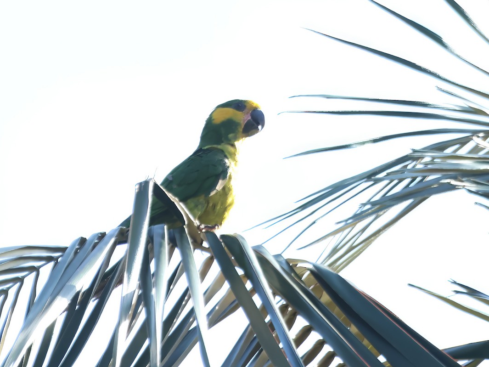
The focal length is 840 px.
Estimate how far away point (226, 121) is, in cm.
138.4
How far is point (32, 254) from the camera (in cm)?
67.0
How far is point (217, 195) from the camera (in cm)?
110.6
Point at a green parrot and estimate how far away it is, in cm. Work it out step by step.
Pixel: (210, 168)
Opposite edges: (172, 227), (250, 101)
Size in the image = sqrt((250 - 172)^2 + (227 - 101)^2) = 148 px
Physical size ≈ 20.5 cm
Distance = focal length * physical size / size in the image = 840 * 20.5 / 148 = 116.4 cm
